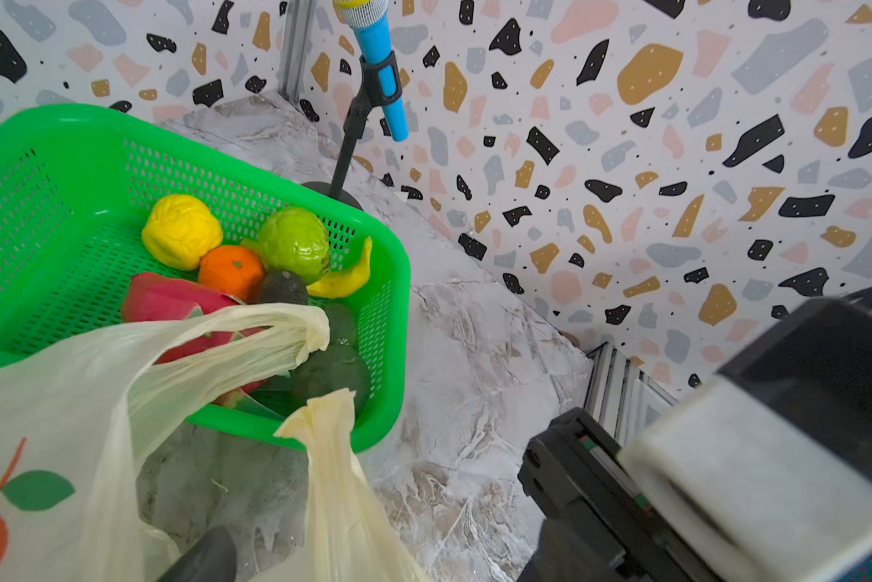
If the arm carries something sideways from the yellow fruit located at (182, 230) to the dark green fruit located at (334, 369), which direction does it move across the picture, left or right?
Answer: right
To group a napkin with the yellow fruit located at (182, 230), which side of the photo, right or left, should it be placed on?
Answer: left
